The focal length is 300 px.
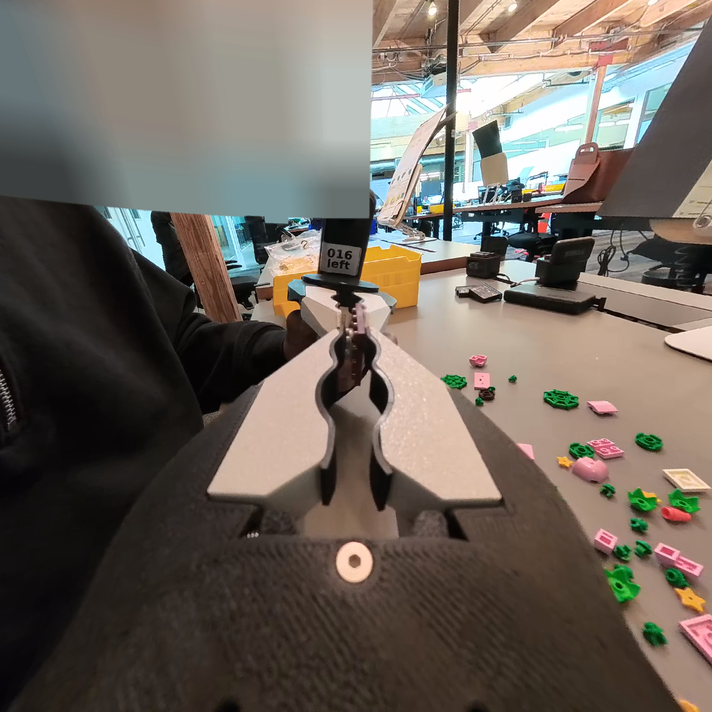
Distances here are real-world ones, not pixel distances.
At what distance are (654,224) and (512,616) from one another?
48.9 centimetres

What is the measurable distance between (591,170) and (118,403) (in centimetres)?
258.4

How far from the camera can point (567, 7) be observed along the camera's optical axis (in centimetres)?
459.8

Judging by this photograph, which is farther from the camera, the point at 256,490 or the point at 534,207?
the point at 534,207

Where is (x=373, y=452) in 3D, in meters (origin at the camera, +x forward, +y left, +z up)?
(0.074, -0.004, -0.024)

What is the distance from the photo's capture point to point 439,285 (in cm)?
73.5

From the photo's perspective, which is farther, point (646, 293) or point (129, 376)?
point (646, 293)

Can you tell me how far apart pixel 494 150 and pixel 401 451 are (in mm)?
3114

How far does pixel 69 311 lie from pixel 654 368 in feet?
1.769

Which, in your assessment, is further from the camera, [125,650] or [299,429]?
[299,429]

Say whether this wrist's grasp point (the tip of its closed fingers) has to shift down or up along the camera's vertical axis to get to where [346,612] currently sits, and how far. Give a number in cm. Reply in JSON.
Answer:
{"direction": "down", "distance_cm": 5.2}

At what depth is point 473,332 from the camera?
1.524 ft

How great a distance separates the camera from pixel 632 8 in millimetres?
4718

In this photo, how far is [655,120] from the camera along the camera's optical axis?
14.70 inches

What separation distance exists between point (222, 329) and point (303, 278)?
169mm

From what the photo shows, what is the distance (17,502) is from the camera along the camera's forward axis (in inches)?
5.85

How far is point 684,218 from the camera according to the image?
1.052 ft

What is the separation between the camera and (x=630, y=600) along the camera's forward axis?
15.1cm

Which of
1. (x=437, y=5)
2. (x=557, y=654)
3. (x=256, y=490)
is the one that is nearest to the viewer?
(x=557, y=654)

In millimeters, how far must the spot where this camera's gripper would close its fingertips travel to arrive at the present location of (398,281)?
451

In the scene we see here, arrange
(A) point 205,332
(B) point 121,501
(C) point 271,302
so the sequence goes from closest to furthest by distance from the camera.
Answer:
(B) point 121,501, (A) point 205,332, (C) point 271,302

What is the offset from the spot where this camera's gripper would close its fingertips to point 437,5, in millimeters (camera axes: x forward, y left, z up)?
(4248, -1205, 5151)

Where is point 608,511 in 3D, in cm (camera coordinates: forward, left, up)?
(19.2, -16.3, -10.0)

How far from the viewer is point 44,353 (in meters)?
0.180

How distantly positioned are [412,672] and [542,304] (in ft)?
1.913

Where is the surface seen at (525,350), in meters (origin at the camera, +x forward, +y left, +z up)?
(0.395, -0.224, 0.007)

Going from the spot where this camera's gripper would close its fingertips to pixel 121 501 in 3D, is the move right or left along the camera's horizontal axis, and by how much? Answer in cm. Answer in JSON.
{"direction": "left", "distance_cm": 15.4}
